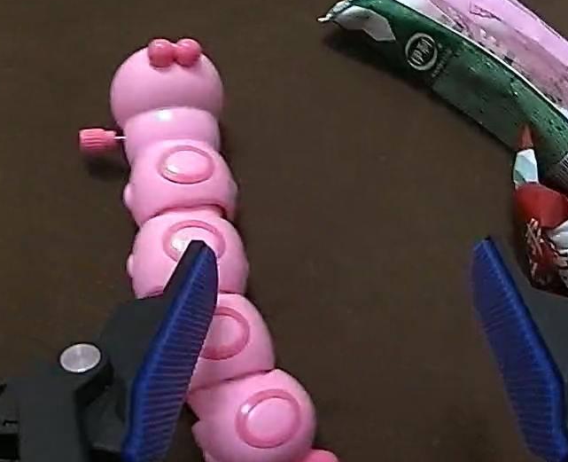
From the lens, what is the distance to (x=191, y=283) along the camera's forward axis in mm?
105

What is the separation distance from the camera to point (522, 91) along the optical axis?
0.688 ft

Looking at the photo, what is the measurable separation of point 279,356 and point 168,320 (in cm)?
7.3

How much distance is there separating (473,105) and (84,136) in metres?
0.165

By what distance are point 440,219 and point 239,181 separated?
0.077m

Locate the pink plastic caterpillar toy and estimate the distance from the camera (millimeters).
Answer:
(159, 254), 142 millimeters

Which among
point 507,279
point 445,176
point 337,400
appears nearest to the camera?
point 507,279

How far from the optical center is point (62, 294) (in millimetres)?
150

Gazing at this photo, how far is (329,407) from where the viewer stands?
0.155 m

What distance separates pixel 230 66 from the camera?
214 mm

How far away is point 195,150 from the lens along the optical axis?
6.21 inches

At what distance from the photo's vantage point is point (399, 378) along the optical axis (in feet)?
0.542

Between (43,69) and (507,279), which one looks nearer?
(507,279)

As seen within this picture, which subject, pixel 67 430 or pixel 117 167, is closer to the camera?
pixel 67 430

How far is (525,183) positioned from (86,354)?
0.166 m

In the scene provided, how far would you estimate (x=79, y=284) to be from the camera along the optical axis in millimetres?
153

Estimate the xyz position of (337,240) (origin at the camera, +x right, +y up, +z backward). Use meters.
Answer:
(0.018, -0.003, -0.185)

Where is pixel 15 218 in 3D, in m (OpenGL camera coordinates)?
(-0.084, 0.000, -0.157)
